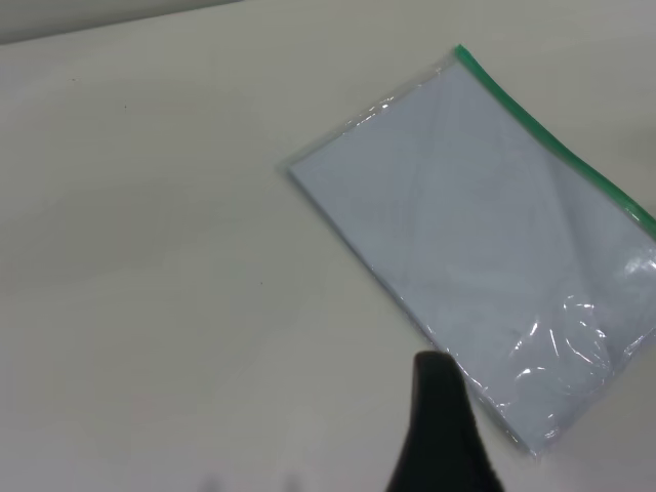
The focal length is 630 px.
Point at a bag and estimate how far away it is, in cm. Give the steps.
Pixel: (482, 227)
Endpoints: (386, 98), (618, 372)
Size in pixels = sqrt((618 - 386)^2 + (372 - 98)^2) = 359 px
Actual size: about 31.4 cm
Depth = focal length * actual size / size in pixels = 630 * 31.4 / 359 = 55.1 cm
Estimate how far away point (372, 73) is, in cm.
60.3
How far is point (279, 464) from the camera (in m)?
0.456
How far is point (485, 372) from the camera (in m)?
0.507
